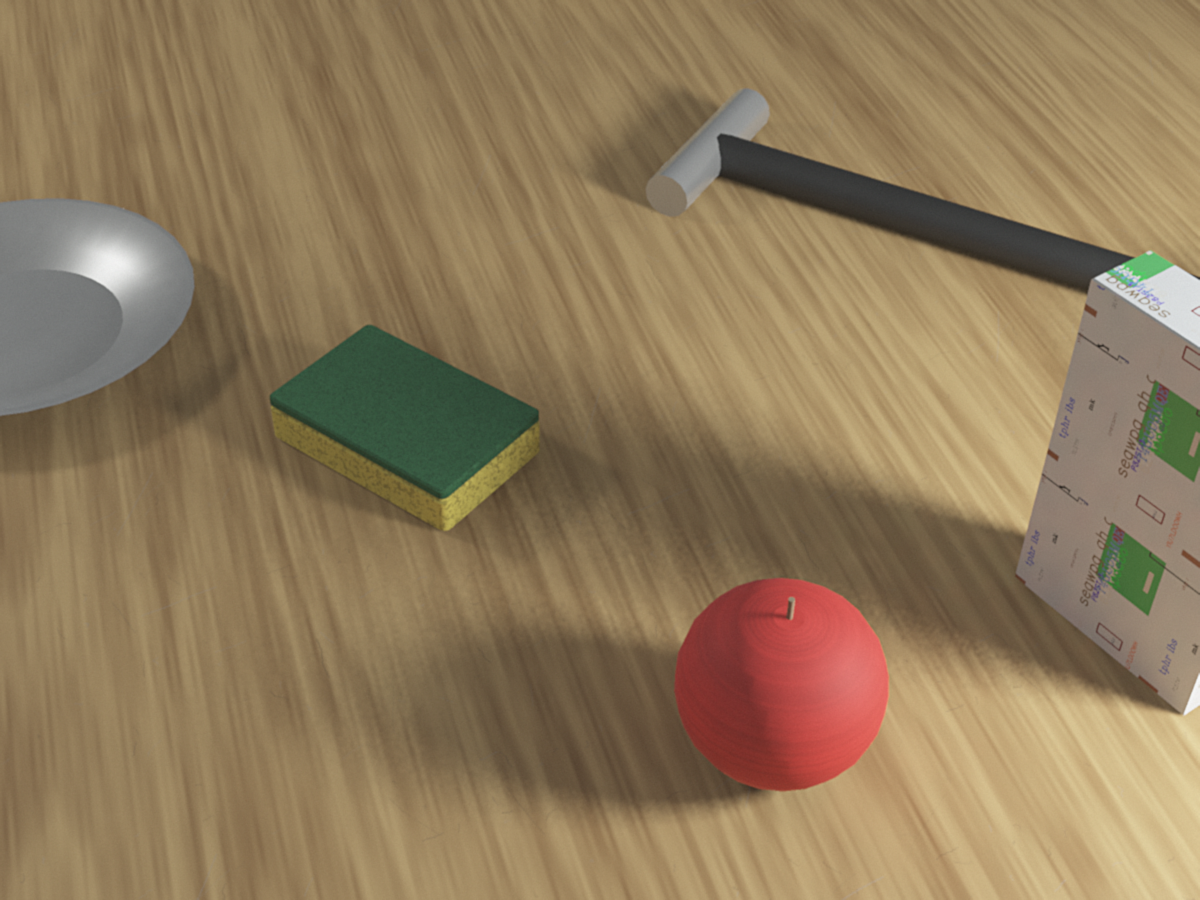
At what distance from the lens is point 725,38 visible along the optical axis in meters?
1.132

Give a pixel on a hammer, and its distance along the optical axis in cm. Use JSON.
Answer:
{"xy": [863, 198], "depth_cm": 95.9}

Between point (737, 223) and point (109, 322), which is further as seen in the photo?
point (737, 223)

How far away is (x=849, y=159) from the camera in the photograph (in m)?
1.025

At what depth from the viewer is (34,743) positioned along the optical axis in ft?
2.283

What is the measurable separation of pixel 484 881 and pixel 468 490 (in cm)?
20.0

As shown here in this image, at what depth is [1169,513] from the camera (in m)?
0.673

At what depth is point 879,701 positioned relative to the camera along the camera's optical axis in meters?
0.652

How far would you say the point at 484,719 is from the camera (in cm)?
70.8

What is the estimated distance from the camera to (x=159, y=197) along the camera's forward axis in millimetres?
987

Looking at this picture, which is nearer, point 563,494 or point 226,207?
point 563,494

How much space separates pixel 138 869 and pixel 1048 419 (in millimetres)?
482

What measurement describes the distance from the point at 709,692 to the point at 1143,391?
20.4cm

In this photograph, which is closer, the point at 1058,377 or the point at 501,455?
the point at 501,455

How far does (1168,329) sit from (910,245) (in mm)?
335

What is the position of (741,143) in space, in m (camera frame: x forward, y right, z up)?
(0.990, 0.082, 0.178)

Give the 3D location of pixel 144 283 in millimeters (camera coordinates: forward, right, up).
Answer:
(908, -243, 89)

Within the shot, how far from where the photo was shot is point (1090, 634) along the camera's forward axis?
0.743m
